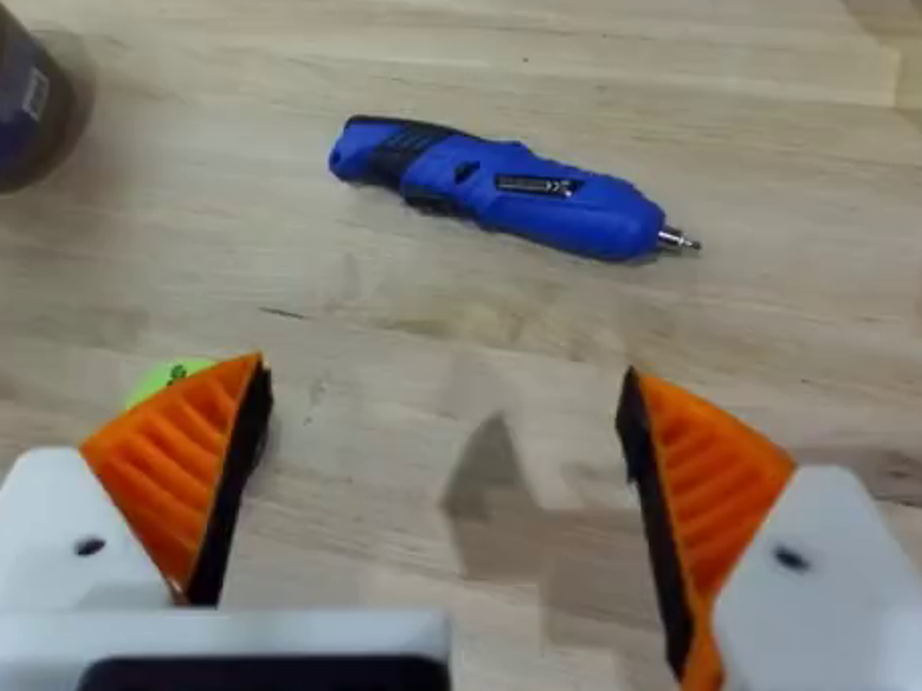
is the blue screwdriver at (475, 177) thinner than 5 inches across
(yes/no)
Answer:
yes
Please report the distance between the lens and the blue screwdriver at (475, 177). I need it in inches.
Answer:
roughly 16.9 inches
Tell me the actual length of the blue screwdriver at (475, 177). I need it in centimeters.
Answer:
roughly 22.5 centimeters
